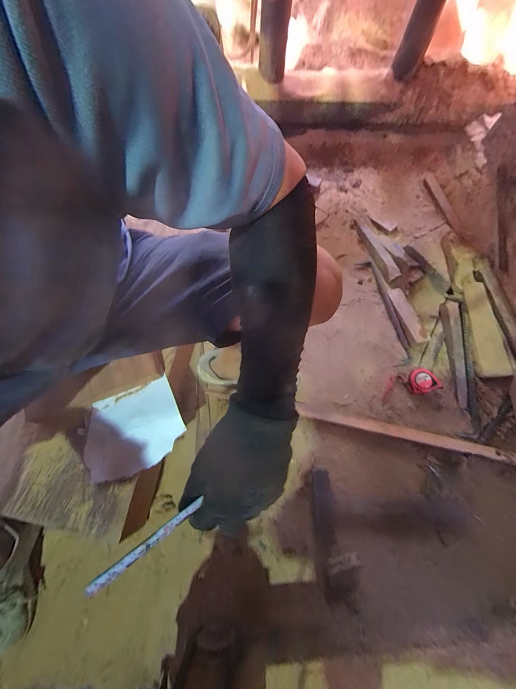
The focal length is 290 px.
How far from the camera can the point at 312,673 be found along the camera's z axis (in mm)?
477

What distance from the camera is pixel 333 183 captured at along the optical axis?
103.8 centimetres

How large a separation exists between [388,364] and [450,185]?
0.725m

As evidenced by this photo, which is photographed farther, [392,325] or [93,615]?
[392,325]

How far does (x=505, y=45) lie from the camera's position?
1.327 m

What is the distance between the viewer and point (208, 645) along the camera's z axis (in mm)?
517

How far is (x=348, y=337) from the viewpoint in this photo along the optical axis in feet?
2.745

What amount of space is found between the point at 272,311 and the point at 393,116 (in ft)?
3.918

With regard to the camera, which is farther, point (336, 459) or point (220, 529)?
point (336, 459)

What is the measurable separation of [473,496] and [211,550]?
65.3 centimetres

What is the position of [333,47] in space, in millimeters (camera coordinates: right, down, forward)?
(310, -1226, 1182)

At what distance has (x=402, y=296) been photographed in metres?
0.880

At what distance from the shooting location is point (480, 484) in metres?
0.729

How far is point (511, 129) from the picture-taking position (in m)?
0.799

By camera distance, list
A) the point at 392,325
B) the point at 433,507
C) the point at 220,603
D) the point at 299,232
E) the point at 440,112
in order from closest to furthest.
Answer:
the point at 299,232, the point at 220,603, the point at 433,507, the point at 392,325, the point at 440,112

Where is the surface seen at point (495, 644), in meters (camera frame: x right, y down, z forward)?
(0.417, 0.526, 0.502)

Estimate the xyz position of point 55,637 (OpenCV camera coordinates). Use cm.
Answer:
(-41.1, 59.3, 57.9)

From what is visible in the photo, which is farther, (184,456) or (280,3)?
(280,3)

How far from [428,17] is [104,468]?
1.448 meters

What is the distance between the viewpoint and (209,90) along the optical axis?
0.161m

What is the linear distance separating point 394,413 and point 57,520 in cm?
77.8

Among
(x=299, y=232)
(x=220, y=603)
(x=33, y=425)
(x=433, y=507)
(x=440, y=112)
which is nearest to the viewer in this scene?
(x=299, y=232)

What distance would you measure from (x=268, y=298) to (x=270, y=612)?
2.345ft
